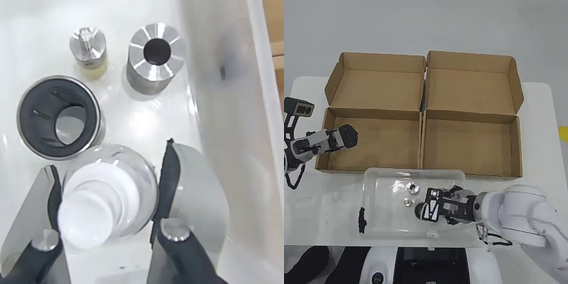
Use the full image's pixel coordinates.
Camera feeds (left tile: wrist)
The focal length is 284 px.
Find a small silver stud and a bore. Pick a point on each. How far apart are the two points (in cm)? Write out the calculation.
Small silver stud: pixel (86, 47), depth ≈ 18.7 cm
Bore: pixel (155, 60), depth ≈ 18.7 cm
Offset across the image ≈ 4.6 cm
Depth offset = 18.7 − 18.7 = 0.0 cm
Total distance = √(offset across the image² + depth offset²) = √(4.6² + 0.0²) = 4.6 cm
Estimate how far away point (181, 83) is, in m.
0.236
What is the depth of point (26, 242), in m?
0.092
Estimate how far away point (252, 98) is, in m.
0.156
